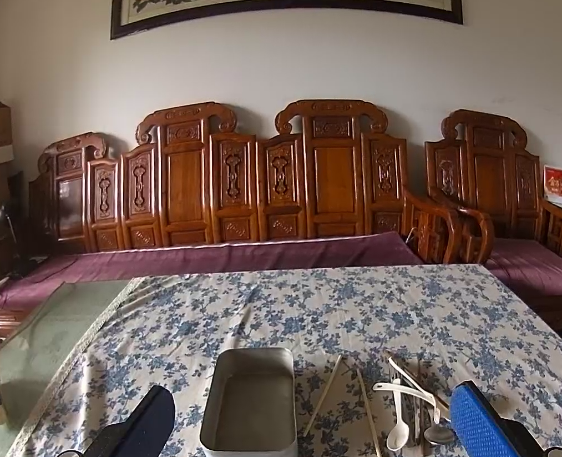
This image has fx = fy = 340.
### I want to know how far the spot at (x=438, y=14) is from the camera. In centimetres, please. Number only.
137.6

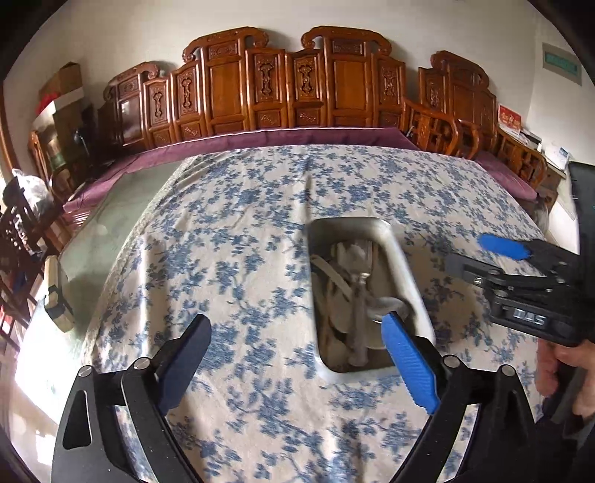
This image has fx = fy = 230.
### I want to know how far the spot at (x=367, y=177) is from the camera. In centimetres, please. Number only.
50.6

